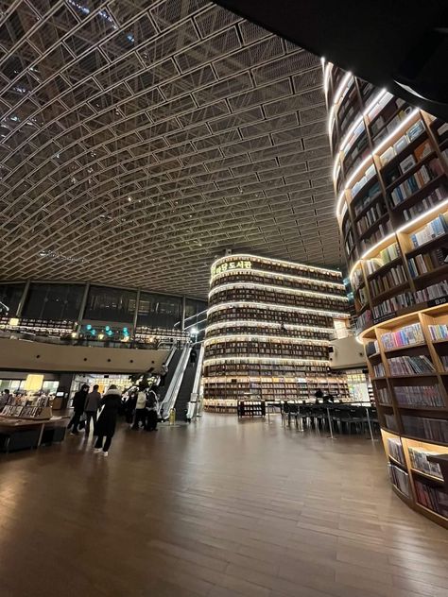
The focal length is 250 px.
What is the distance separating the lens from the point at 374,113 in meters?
3.51

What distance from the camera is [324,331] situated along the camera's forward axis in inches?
714

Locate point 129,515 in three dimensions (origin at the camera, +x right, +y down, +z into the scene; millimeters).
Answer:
(-905, 2067, 2408)

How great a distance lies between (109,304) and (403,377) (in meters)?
27.1

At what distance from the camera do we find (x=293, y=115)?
10359mm

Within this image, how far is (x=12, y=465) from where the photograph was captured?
155 inches

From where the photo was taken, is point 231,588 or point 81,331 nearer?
point 231,588

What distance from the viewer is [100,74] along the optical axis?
890 cm

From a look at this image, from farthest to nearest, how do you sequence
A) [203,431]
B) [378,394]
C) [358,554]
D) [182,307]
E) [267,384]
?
[182,307] > [267,384] > [203,431] > [378,394] > [358,554]

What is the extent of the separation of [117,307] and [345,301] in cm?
2168

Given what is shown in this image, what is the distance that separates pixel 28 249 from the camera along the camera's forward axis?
18.7m

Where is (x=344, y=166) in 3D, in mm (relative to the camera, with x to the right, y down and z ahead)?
(1928, -2109, 4043)

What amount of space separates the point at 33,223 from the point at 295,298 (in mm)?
18377

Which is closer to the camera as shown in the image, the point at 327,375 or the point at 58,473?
the point at 58,473

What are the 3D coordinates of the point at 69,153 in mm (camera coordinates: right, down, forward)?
(-7524, -7064, 12305)

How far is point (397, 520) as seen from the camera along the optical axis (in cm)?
231

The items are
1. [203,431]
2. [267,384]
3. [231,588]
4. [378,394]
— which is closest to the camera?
[231,588]

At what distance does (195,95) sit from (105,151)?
5344 mm

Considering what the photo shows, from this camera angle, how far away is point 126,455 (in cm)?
460

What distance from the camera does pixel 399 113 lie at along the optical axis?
3078mm

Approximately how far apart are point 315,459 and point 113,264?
2195cm

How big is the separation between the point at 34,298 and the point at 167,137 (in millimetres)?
21299

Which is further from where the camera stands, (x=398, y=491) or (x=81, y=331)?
(x=81, y=331)
